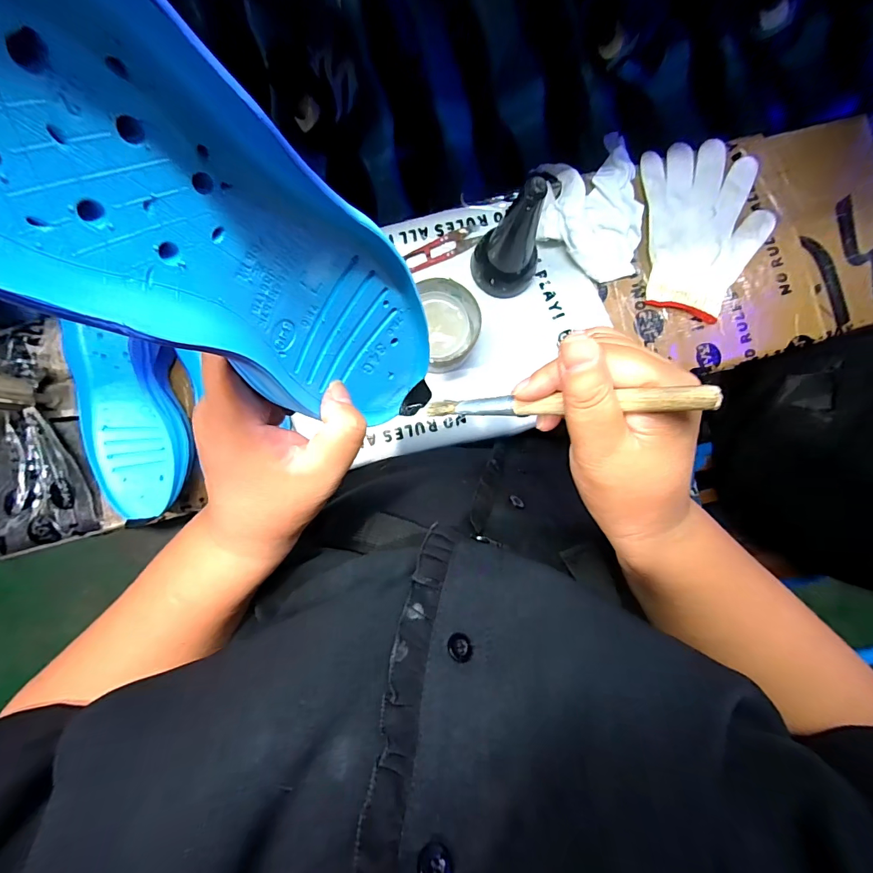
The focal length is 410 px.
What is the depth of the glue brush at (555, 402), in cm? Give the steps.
Edge pixels: (427, 407), (722, 398)
True size across the view ≈ 15.2 cm
Apparent size = sqrt((722 - 427)^2 + (407 - 398)^2) = 295 px
Distance = focal length * true size / apparent size = 410 * 15.2 / 295 = 21.1 cm
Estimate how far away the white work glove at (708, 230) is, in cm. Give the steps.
Edge pixels: (707, 140), (707, 323)
True size across the view ≈ 20.1 cm
Apparent size = 323 - 140 = 183 px
Distance = focal length * true size / apparent size = 410 * 20.1 / 183 = 45.0 cm
